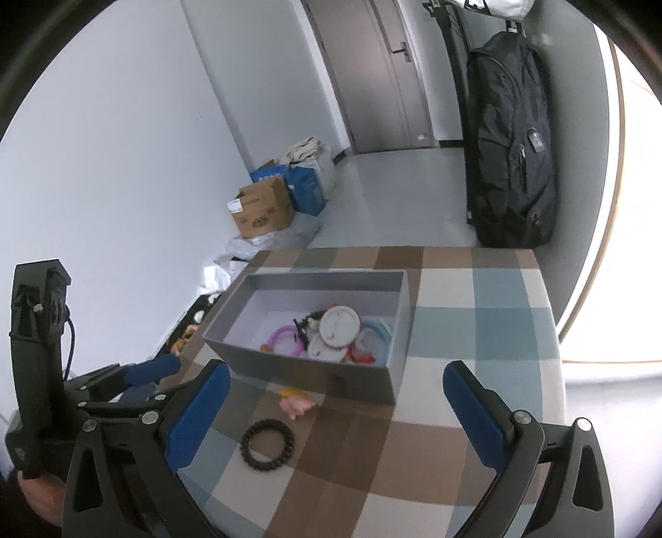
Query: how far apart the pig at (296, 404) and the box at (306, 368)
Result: 3.6cm
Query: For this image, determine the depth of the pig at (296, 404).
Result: 19.2cm
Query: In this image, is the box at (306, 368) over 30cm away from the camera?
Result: No
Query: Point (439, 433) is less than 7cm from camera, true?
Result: No
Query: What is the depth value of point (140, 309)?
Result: 81.5cm
